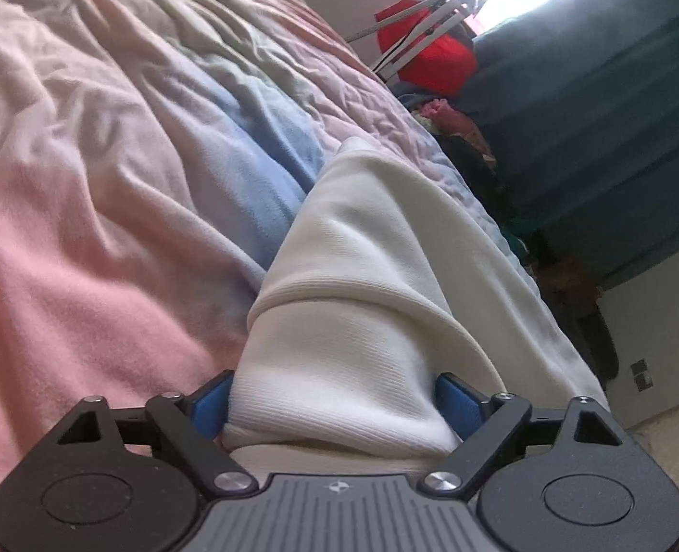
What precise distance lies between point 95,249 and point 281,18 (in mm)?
407

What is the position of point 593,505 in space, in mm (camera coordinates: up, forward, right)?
(-41, 42, 46)

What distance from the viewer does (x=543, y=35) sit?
1.087 meters

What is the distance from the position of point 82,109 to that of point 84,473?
179mm

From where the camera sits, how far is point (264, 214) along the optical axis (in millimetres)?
212

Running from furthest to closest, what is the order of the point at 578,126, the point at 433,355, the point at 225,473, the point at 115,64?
the point at 578,126 > the point at 115,64 > the point at 433,355 > the point at 225,473

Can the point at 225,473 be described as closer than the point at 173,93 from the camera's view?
Yes

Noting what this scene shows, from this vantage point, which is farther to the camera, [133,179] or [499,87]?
[499,87]

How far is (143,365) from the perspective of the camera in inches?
5.02

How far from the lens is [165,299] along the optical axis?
0.496 ft

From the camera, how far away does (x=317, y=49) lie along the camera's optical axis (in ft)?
1.428

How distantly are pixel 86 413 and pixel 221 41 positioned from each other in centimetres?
32.9

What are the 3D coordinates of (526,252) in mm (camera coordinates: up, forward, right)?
(90, 1188, 683)

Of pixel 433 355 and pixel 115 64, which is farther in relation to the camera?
pixel 115 64

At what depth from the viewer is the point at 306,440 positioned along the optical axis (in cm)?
10.3

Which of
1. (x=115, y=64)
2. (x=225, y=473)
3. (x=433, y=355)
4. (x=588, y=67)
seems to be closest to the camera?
(x=225, y=473)

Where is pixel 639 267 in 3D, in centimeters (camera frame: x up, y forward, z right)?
(7.1, 159.0, 179.2)

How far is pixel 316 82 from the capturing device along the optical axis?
393 mm

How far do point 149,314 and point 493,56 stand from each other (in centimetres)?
160.9

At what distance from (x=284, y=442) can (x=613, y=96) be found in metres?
1.859

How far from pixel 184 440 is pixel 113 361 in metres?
0.071

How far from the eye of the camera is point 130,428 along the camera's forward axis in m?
0.081

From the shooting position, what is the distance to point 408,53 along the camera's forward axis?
107.5 cm
